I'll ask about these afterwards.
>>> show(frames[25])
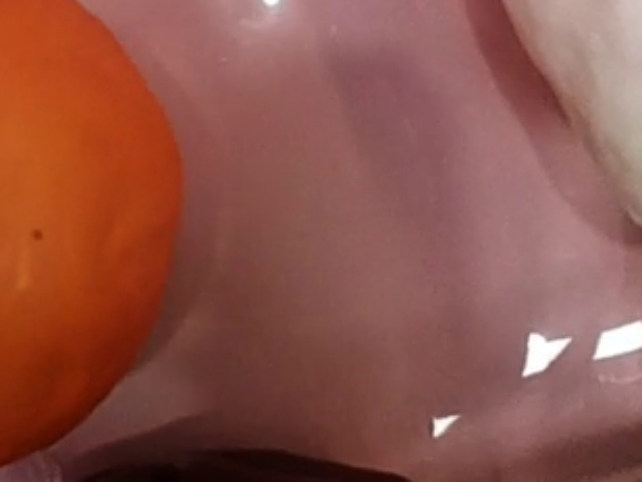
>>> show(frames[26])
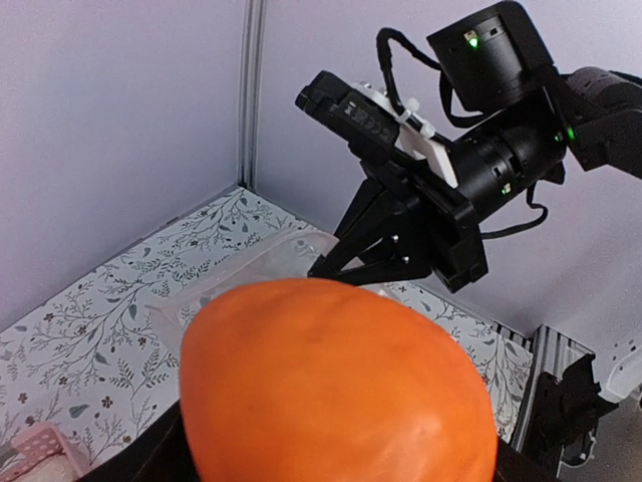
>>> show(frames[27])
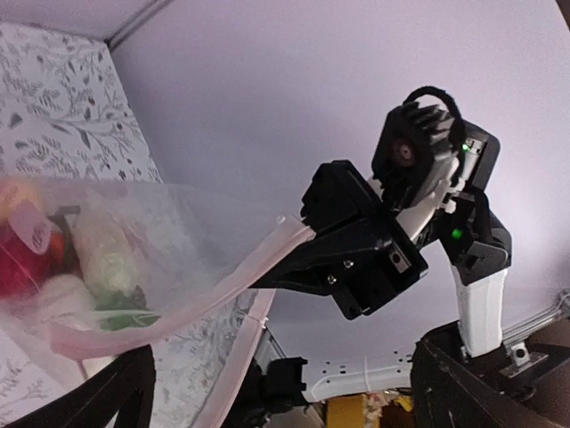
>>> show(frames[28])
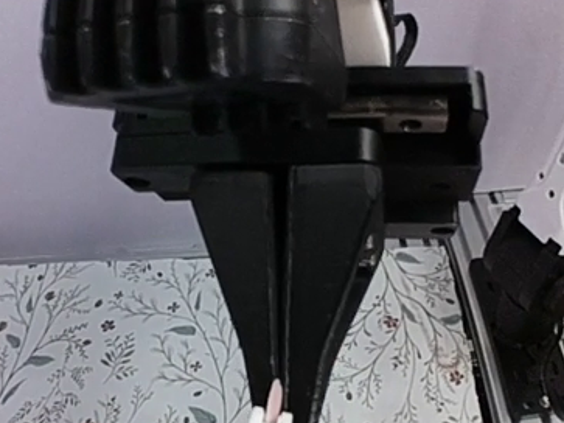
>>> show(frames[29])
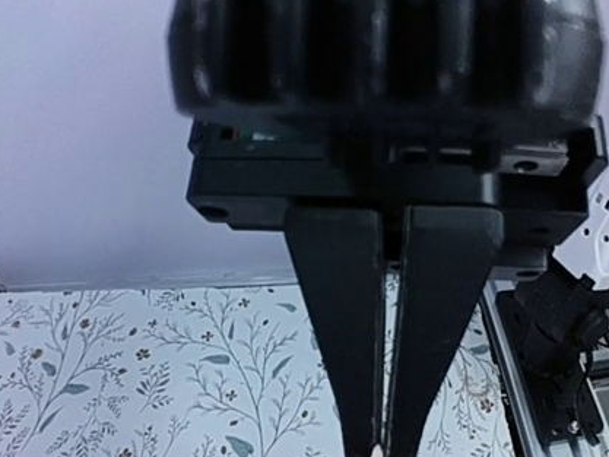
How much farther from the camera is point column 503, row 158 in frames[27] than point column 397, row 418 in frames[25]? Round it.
35 cm
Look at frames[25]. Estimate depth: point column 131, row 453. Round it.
13 cm
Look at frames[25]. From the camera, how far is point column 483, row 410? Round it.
13 cm
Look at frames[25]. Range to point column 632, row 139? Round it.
8 cm
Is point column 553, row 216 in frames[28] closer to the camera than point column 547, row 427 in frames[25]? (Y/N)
N
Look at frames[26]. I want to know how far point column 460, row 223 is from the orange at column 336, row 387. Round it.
14 cm
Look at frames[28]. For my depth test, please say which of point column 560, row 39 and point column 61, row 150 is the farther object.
Point column 61, row 150
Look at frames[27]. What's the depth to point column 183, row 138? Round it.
60 cm
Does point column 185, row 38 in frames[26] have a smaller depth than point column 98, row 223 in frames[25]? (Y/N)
N
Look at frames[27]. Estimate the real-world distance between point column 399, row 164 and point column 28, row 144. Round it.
44 cm
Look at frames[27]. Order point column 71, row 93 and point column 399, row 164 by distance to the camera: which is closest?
Point column 399, row 164
